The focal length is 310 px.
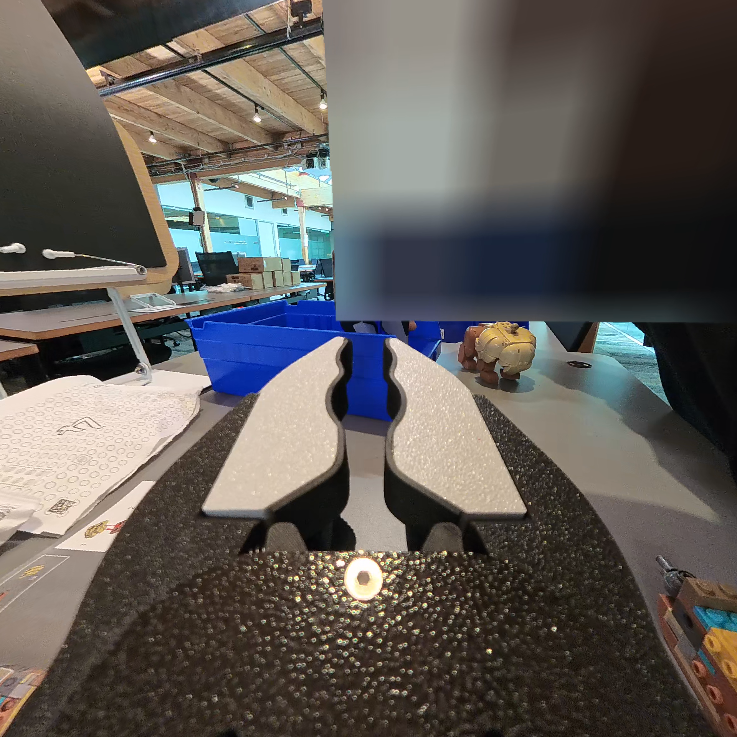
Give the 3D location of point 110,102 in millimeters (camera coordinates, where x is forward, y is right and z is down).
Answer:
(4575, -3820, -3933)

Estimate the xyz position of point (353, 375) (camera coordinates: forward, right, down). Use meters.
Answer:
(0.332, -0.016, 0.008)

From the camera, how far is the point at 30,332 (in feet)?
4.013

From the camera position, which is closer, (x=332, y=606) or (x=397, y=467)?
(x=332, y=606)

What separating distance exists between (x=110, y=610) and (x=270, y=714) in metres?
0.031

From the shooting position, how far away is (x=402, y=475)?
0.070 metres

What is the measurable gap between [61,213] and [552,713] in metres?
0.569

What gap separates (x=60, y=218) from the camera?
374 mm

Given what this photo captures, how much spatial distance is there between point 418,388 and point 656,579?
200mm

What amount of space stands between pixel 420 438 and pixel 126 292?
209.1 cm

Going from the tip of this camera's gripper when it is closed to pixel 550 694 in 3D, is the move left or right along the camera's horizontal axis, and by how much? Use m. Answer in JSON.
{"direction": "right", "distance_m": 0.023}

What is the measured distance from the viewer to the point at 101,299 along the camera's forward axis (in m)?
2.096

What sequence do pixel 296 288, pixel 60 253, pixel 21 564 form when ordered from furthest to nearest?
pixel 296 288 → pixel 60 253 → pixel 21 564

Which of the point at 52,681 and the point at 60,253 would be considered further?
the point at 60,253

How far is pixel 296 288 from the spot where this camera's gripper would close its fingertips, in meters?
2.857

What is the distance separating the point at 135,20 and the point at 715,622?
357.1 centimetres

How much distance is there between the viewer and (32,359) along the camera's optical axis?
146.2 cm

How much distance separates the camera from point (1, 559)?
19.1 cm

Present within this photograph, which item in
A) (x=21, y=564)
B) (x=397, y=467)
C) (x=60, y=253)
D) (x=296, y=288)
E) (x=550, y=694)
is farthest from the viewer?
(x=296, y=288)

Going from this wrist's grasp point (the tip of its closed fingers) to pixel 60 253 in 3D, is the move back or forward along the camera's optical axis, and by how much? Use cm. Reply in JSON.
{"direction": "forward", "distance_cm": 22.2}

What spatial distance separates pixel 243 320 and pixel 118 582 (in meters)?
0.467

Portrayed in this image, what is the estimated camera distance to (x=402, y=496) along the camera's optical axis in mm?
70

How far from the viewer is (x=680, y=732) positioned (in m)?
0.038

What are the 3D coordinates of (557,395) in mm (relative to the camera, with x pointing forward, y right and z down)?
(401, 244, 36)

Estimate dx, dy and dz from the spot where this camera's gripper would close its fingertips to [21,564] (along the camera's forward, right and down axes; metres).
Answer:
(0.045, -0.210, 0.130)

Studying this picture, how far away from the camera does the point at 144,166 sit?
462 mm

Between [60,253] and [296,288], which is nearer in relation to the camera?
[60,253]
